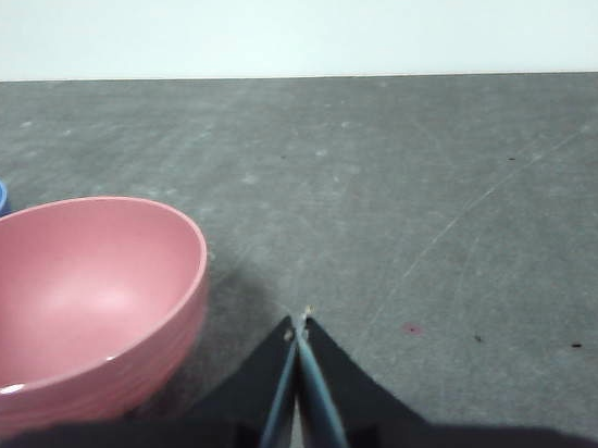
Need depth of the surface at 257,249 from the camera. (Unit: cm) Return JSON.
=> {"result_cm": 37.6}
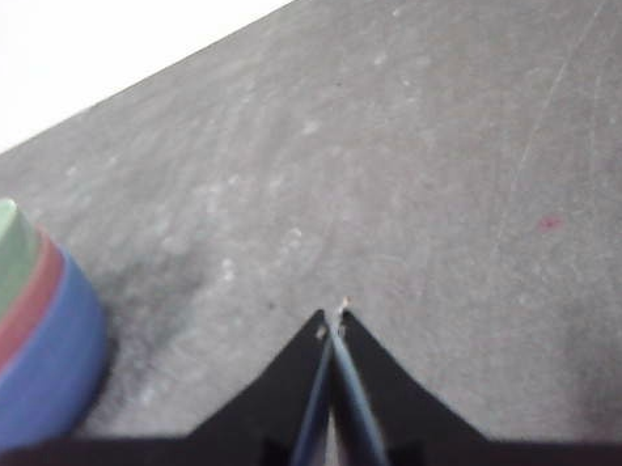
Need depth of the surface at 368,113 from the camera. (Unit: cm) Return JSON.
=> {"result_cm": 44.1}
